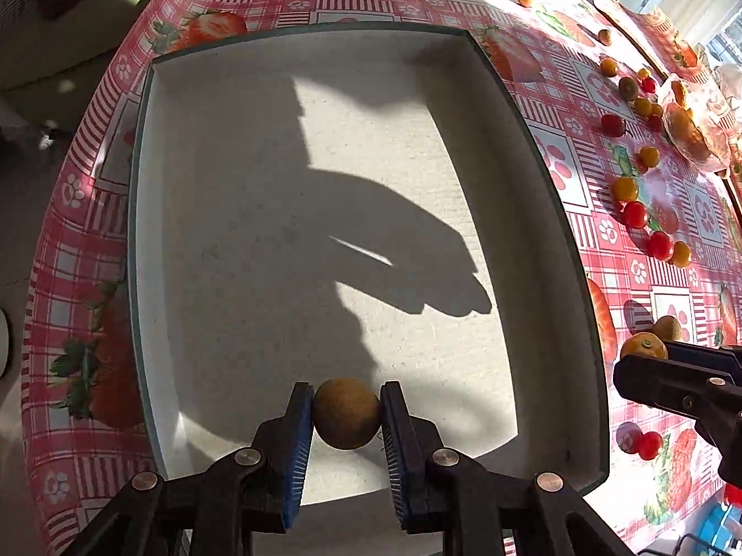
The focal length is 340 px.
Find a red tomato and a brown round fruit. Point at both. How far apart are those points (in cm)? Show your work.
Red tomato: at (636, 216), depth ~ 18.1 cm
Brown round fruit: at (345, 406), depth ~ 11.2 cm
Difference in the image plane ~ 23.5 cm
Depth difference = 18.1 - 11.2 = 6.9 cm
Straight-line distance = sqrt(difference in the image plane**2 + depth difference**2) = sqrt(23.5**2 + 6.9**2) = 24.5 cm
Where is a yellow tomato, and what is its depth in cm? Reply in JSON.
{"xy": [642, 346], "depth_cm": 10.3}
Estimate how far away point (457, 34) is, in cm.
17.5
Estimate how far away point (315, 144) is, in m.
0.182
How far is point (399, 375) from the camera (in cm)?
16.2
